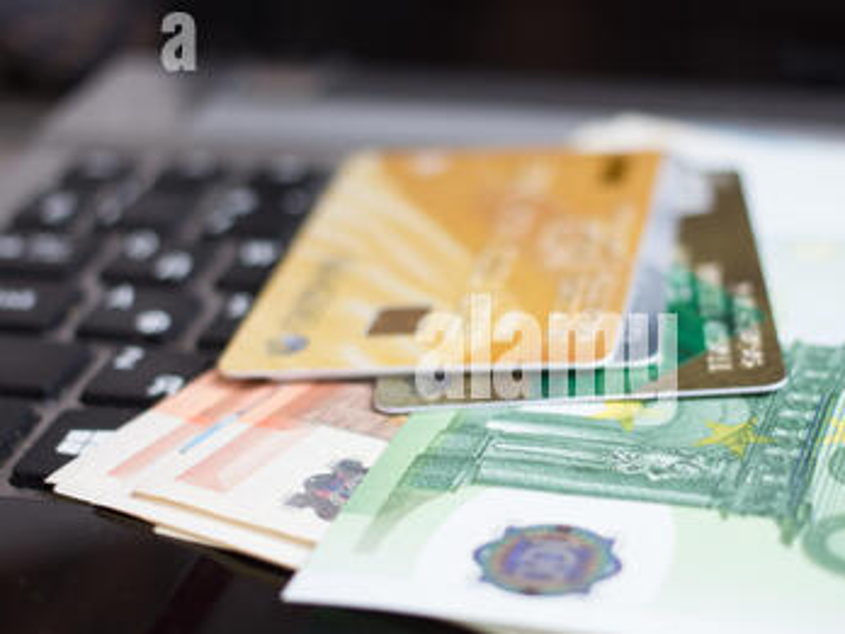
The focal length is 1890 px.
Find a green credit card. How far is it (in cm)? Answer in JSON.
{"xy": [685, 334], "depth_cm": 24.8}
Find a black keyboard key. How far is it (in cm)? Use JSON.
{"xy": [142, 377], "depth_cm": 25.4}
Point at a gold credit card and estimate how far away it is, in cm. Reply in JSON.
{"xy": [462, 265], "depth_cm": 27.0}
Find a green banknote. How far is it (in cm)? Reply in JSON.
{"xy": [724, 521], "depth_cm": 21.8}
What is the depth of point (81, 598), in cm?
22.5
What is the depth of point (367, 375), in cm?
24.9
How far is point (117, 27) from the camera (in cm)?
35.3
